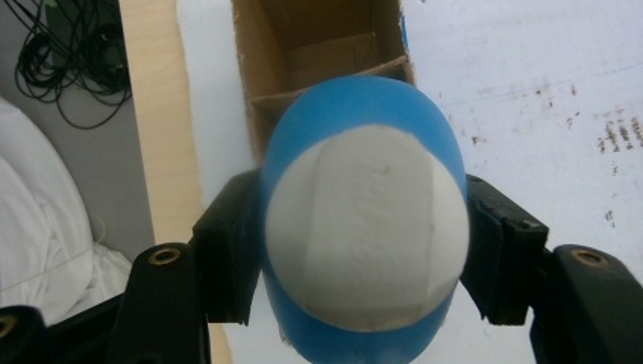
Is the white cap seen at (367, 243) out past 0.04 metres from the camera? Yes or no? yes
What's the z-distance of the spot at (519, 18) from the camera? Around 0.326 metres.
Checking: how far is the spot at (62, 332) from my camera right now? 0.064 metres.
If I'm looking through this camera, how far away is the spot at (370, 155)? About 0.069 metres from the camera.
